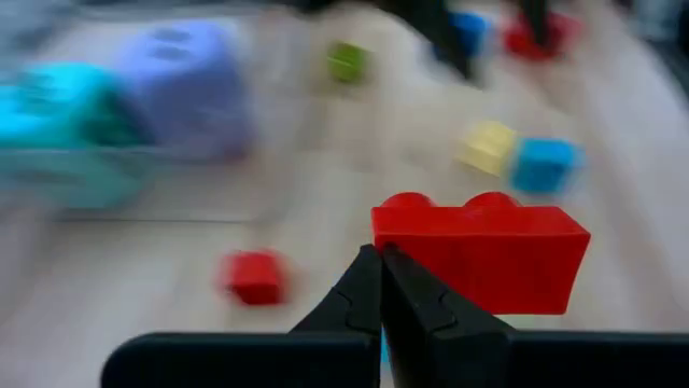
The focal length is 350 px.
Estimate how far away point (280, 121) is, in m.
0.32
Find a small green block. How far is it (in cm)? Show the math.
Location: (348, 55)
Edge pixels: (344, 82), (348, 45)
Apparent size = sqrt((348 - 344)**2 + (82 - 45)**2) = 37 px
True size ~ 3.7 cm
Depth = focal length * true size / apparent size = 350 * 3.7 / 37 = 35.0 cm
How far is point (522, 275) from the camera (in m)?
0.11
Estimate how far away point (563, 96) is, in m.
0.30
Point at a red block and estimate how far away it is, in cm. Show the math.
Location: (501, 248)
Edge pixels: (373, 222), (576, 273)
Apparent size = sqrt((576 - 373)**2 + (273 - 222)**2) = 209 px
True size ~ 6.6 cm
Depth = focal length * true size / apparent size = 350 * 6.6 / 209 = 11.1 cm
